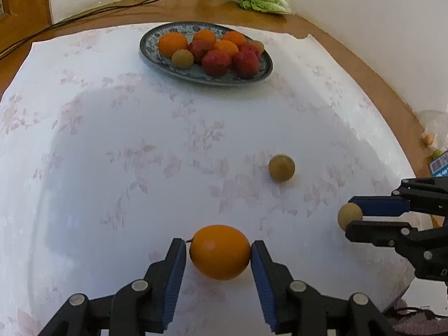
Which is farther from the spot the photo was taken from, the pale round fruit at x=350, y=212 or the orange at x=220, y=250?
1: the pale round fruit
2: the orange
1
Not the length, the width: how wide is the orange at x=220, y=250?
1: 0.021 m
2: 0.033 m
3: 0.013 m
2
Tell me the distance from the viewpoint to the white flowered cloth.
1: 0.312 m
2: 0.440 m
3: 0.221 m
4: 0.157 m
4
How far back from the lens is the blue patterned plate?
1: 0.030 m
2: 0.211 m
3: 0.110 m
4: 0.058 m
2
